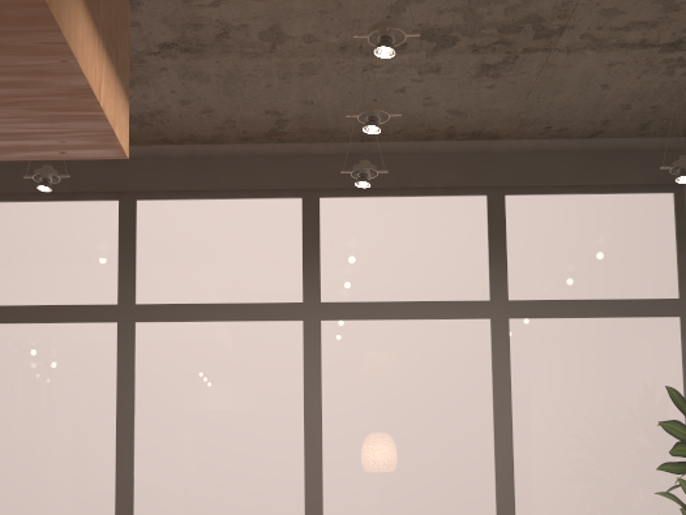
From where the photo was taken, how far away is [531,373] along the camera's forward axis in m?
6.26

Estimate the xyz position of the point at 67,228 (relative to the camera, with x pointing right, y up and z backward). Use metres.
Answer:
(-1.53, 0.16, -6.36)

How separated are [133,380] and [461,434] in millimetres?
1796

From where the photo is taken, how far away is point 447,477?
6.13 metres

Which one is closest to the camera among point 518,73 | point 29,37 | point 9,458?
point 29,37

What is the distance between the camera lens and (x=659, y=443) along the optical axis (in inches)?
244

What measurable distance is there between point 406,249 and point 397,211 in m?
0.22

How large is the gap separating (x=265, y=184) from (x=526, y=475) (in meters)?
2.12

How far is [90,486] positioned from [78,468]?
0.12 m

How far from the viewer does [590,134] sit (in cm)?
649

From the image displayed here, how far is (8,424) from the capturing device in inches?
241

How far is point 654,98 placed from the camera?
595cm

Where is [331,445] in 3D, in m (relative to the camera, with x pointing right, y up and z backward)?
(-0.06, -1.01, -6.15)

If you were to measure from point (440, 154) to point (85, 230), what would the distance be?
2017mm

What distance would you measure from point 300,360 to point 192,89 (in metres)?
1.58

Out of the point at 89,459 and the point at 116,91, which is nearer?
the point at 116,91

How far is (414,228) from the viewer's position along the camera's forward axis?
21.0ft

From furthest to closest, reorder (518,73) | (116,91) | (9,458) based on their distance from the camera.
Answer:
1. (9,458)
2. (518,73)
3. (116,91)

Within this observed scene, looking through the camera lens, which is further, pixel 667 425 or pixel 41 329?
pixel 41 329

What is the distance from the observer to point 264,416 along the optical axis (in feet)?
20.2

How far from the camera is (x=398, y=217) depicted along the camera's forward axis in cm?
643

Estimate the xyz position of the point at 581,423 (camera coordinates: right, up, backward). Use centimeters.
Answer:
(127, -89, -621)
